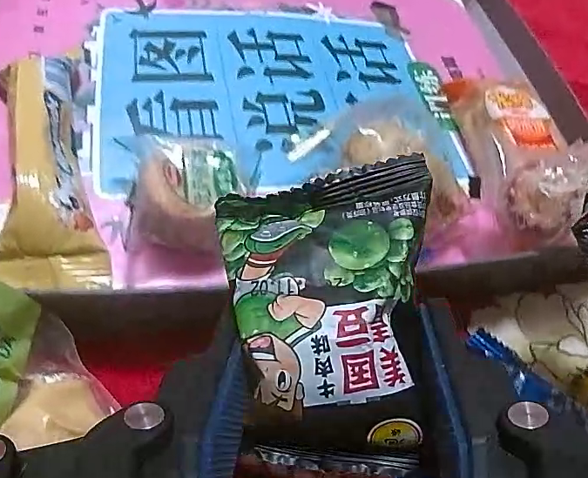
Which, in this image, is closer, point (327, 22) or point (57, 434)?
point (57, 434)

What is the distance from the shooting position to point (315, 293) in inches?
4.26

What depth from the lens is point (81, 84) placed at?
21.6 centimetres

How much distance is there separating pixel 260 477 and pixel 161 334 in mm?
54

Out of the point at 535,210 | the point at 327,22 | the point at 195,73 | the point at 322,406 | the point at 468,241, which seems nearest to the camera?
the point at 322,406

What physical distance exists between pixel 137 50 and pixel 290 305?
17.7 centimetres

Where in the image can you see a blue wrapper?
[515, 366]

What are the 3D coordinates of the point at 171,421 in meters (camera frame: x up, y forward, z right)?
(-0.030, 0.083, -0.020)

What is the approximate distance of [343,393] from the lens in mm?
99

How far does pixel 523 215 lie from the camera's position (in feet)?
0.615

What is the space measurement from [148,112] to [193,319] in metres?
0.099

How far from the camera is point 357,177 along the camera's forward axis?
0.123 metres

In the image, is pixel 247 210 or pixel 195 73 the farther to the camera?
pixel 195 73

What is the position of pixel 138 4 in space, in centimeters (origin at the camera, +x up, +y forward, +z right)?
(11.8, 25.0, -8.2)

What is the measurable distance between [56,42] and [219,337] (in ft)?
0.614

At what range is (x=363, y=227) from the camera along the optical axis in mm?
116

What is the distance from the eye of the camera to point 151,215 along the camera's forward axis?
0.171 meters

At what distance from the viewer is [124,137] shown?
207mm
